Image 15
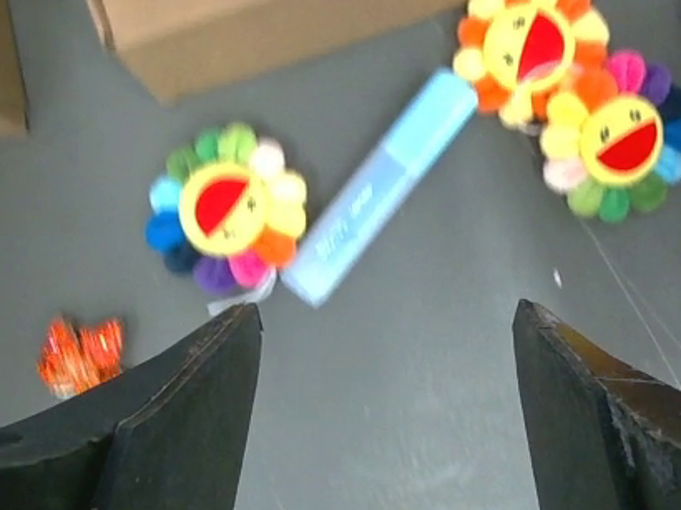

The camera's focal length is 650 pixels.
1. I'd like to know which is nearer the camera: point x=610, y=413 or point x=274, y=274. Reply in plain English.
It's point x=610, y=413.
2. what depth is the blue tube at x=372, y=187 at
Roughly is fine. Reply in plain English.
About 0.28 m from the camera.
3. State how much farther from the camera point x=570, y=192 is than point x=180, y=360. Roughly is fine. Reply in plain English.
Roughly 0.17 m.
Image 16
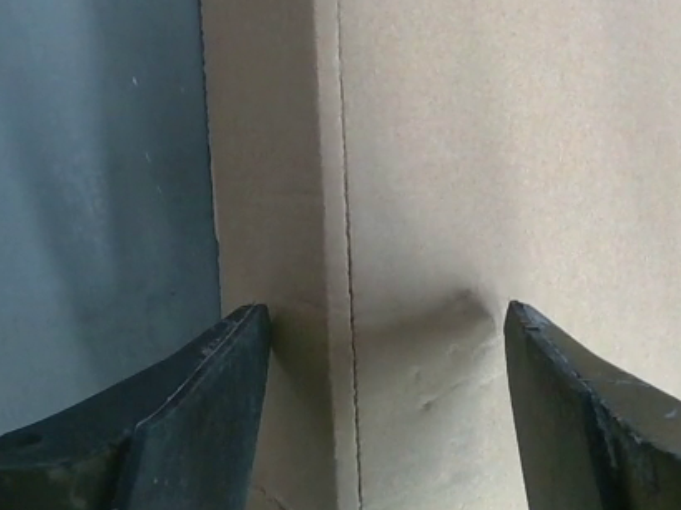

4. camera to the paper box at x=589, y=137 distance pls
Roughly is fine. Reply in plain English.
It's 0.17 m away.
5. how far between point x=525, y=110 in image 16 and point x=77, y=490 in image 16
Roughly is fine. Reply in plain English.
0.13 m or so.
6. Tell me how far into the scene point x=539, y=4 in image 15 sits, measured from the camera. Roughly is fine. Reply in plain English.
0.27 m, roughly.
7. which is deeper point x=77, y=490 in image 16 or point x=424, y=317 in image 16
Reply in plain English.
Probably point x=424, y=317 in image 16.
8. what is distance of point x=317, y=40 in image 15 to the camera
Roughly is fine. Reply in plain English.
About 0.28 m from the camera.
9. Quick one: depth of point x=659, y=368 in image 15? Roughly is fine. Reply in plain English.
Close to 0.29 m.
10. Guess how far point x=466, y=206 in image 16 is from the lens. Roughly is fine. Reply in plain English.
Close to 0.15 m.
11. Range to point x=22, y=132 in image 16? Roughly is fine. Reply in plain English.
0.15 m or so.
